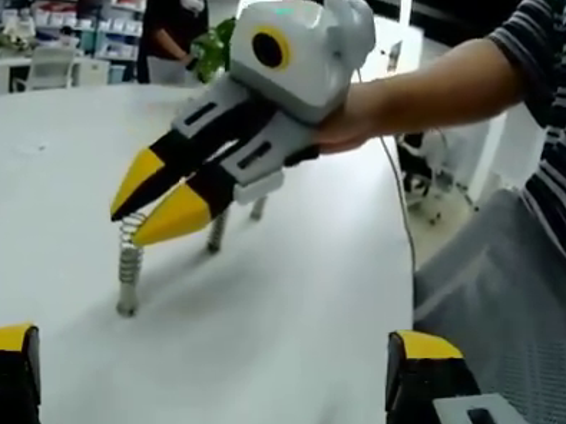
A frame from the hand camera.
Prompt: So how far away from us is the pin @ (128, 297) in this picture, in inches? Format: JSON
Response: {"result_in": 7.5}

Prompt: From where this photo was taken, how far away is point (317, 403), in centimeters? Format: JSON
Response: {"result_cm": 18.3}

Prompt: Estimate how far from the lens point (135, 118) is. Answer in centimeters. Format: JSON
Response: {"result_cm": 67.4}

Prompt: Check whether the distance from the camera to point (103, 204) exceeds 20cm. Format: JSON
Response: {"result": true}

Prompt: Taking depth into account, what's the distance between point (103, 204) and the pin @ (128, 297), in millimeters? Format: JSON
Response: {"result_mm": 174}

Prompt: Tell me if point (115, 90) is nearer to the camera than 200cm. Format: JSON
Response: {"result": true}

